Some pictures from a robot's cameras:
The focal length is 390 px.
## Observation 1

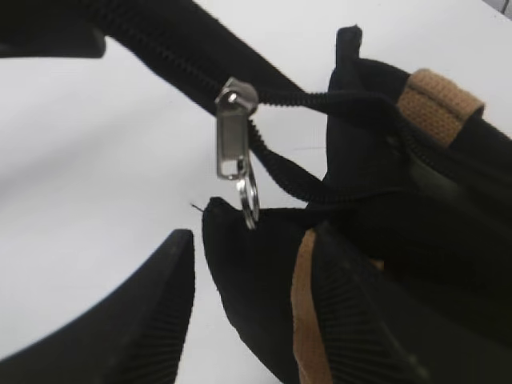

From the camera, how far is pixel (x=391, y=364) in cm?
~6.1 cm
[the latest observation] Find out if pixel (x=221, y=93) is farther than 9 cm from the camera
Yep
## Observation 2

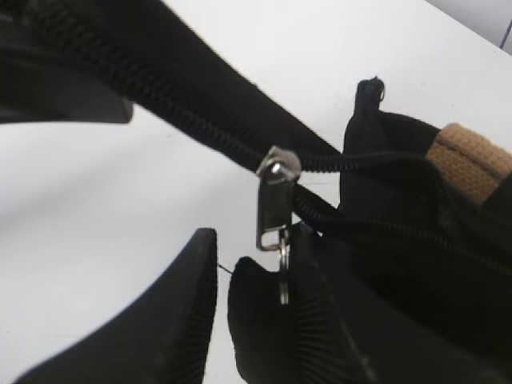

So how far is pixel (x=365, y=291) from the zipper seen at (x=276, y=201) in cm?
~3.6 cm
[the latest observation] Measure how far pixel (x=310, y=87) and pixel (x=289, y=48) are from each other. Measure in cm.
~5.5 cm
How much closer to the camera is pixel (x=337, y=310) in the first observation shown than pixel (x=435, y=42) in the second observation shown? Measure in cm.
31.7 cm
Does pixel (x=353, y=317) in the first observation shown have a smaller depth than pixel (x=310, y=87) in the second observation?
Yep
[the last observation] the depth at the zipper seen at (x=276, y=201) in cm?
~11.0 cm
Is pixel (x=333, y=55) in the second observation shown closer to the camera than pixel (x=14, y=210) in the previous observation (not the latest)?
Nope
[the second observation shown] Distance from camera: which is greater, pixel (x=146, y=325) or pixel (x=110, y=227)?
Pixel (x=110, y=227)
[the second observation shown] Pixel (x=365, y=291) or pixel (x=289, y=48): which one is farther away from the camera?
Pixel (x=289, y=48)
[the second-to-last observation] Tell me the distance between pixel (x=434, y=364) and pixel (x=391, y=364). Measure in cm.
~0.6 cm
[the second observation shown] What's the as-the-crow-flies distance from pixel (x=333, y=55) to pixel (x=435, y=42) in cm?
~11.2 cm
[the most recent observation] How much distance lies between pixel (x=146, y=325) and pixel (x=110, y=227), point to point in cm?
~26.1 cm
